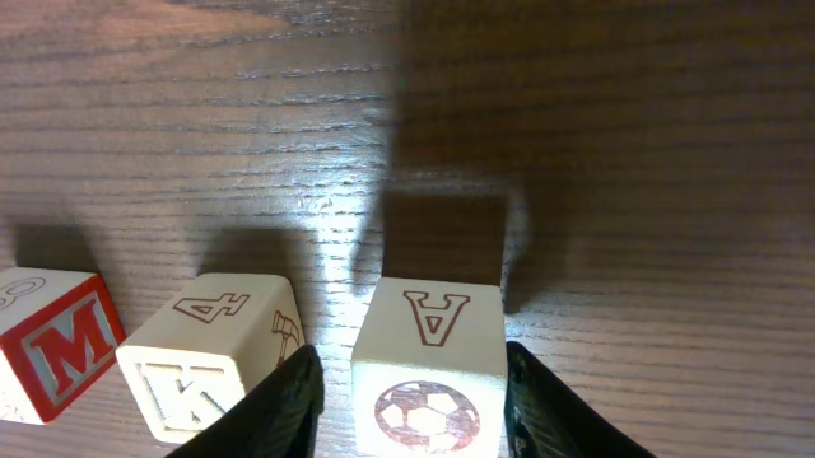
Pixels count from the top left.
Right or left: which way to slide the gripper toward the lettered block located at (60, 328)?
Left for the lettered block located at (60, 328).
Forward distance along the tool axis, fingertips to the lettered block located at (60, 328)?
Close to 1.7 cm.
